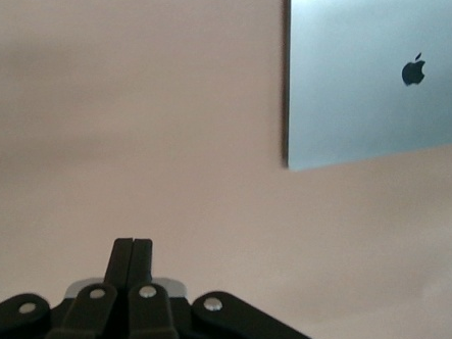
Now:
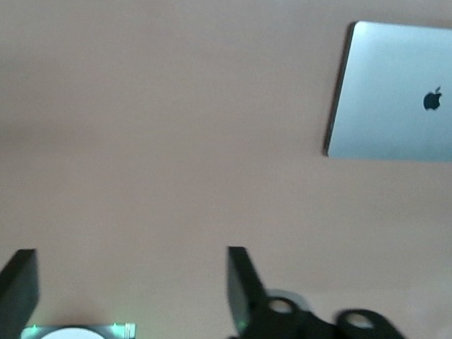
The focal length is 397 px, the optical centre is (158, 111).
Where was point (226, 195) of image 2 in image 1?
[166, 240]
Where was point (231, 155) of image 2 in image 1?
[161, 192]
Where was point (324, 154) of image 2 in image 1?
[285, 167]
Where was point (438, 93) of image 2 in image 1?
[419, 61]
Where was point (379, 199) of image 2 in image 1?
[365, 205]
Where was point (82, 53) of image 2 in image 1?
out of view
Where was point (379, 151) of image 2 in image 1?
[354, 149]
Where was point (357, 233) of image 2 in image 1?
[345, 249]
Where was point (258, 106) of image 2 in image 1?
[183, 124]
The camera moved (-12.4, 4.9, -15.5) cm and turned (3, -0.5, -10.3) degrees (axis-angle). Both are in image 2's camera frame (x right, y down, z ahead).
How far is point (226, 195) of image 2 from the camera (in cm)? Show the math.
Same point in image 1: (166, 240)
Lens distortion: small
Corrected for the turn = (166, 240) rotated by (-3, 0.5, 10.3) degrees = (144, 263)
Shift in x = 144 - 226 = -82 px
Pixels from centre = 144 - 158 = -14 px
Depth = (focal length * move right - pixels from centre * move ahead) / shift = (397 * (-12.4) - (-14) * (-15.5)) / (-82) = (-4922.8 - 217) / (-82) = -5139.8 / (-82) = 62.7 cm
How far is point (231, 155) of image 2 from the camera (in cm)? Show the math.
Same point in image 1: (161, 192)
Lens distortion: small
Corrected for the turn = (161, 192) rotated by (-3, 0.5, 10.3) degrees = (148, 213)
Shift in x = 148 - 231 = -83 px
Pixels from centre = 148 - 158 = -10 px
Depth = (focal length * move right - pixels from centre * move ahead) / shift = (397 * (-12.4) - (-10) * (-15.5)) / (-83) = (-4922.8 - 155) / (-83) = -5077.8 / (-83) = 61.2 cm
